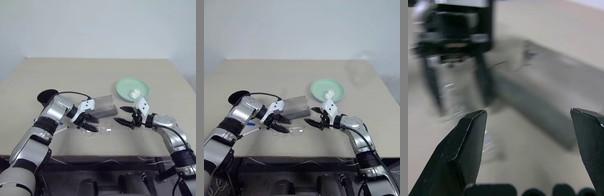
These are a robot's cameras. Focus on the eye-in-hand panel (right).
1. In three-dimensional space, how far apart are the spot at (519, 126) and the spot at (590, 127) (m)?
About 0.113 metres
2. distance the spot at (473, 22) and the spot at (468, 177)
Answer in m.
About 0.152 metres
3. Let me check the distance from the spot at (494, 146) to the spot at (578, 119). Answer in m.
About 0.100 metres
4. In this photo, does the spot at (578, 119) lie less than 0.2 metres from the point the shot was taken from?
Yes
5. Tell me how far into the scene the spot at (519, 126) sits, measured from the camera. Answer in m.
About 0.187 metres
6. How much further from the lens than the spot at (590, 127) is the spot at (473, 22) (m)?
About 0.091 metres
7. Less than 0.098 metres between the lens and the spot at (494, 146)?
No
